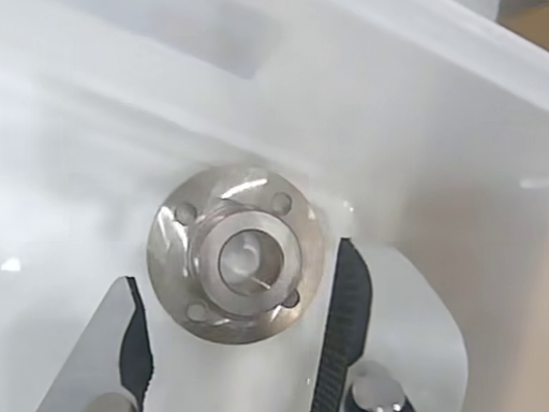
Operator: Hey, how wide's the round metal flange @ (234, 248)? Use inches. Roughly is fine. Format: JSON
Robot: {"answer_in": 2}
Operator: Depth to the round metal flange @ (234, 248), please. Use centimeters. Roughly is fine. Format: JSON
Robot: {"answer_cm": 16}
